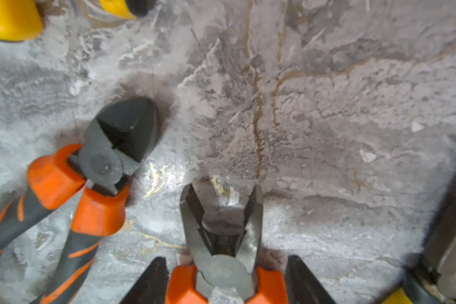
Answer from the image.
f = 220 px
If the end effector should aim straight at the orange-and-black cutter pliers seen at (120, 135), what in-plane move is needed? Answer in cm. left: 4.2 cm, up: 5.2 cm
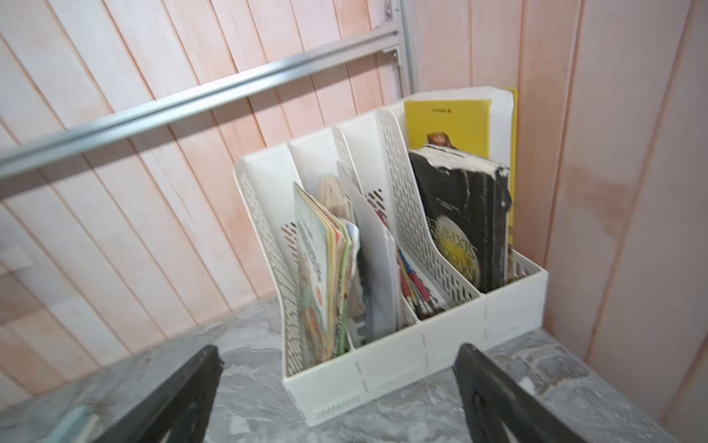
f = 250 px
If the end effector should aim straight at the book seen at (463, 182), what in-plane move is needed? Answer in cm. right: 13.2 cm, up: 0.0 cm
